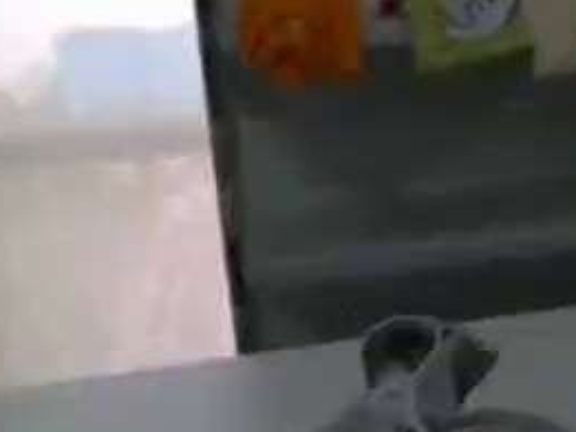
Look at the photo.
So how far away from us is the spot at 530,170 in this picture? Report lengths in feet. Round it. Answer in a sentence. The spot at 530,170 lies at roughly 5 ft from the camera.
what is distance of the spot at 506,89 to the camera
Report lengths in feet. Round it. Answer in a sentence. From the viewpoint of this photo, the spot at 506,89 is 5 ft away.
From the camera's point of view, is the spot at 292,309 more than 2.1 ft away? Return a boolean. True
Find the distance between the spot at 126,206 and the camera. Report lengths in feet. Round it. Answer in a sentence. Measured from the camera, the spot at 126,206 is 6 ft away.
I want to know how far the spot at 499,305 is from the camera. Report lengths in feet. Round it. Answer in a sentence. In camera coordinates, the spot at 499,305 has a depth of 5 ft.
